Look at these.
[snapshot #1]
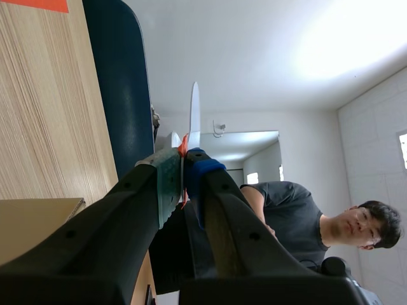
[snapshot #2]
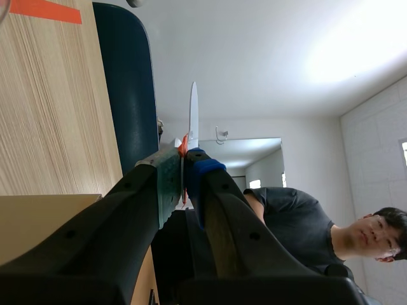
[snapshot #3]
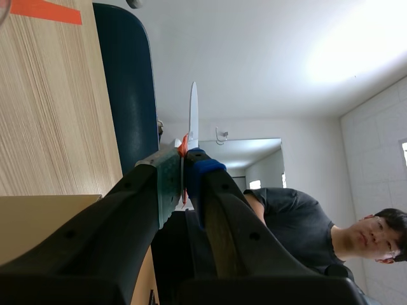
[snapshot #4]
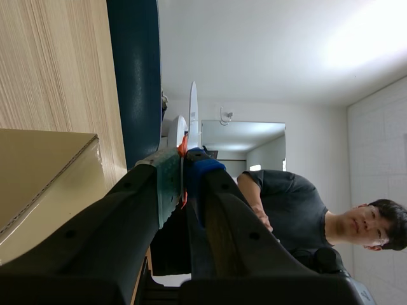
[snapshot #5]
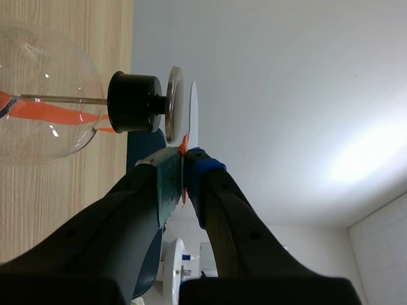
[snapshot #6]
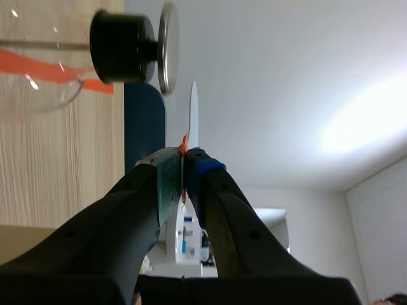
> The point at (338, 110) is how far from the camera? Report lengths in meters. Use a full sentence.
In camera coordinates, the point at (338, 110) has a depth of 1.42 m.
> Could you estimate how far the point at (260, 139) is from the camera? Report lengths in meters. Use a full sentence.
The z-distance from the camera to the point at (260, 139) is 1.75 m.
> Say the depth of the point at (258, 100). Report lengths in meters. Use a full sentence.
The z-distance from the camera to the point at (258, 100) is 1.38 m.
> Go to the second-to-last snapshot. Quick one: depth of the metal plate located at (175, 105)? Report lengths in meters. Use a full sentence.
The metal plate located at (175, 105) lies at roughly 0.15 m from the camera.
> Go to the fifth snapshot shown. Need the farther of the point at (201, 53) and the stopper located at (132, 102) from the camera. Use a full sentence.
In terms of distance to the camera, between the point at (201, 53) and the stopper located at (132, 102) the larger belongs to the point at (201, 53).
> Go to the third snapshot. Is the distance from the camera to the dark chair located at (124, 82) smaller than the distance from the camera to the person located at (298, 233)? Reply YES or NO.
YES
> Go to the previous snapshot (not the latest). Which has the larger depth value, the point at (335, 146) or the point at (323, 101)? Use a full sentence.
Checking the point at (335, 146) against the point at (323, 101), the farther from the camera turns out to be the point at (335, 146).
